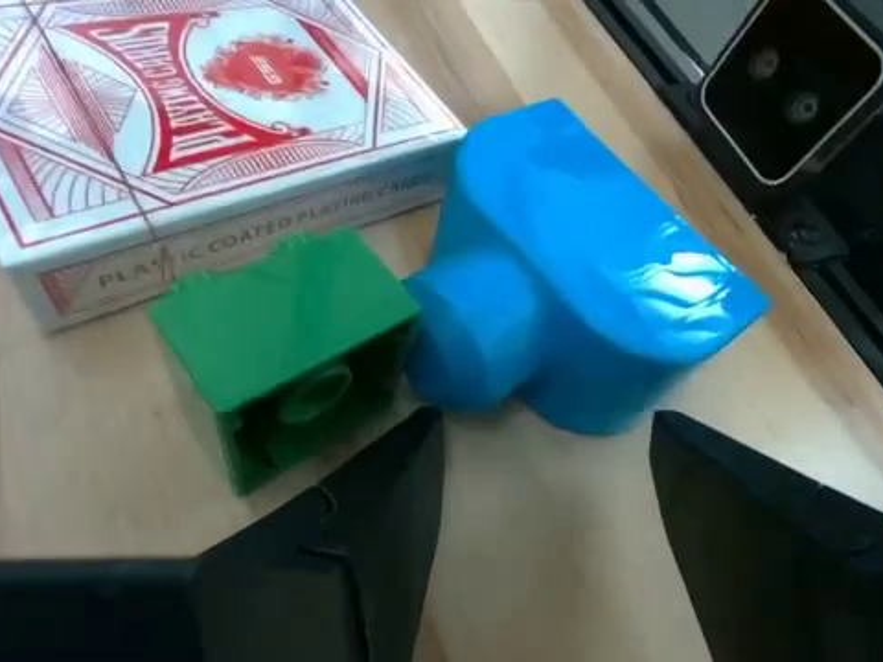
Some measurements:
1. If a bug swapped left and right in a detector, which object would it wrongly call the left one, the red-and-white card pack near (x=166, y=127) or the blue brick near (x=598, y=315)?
the blue brick
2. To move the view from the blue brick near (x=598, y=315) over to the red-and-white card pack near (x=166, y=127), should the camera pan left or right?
left
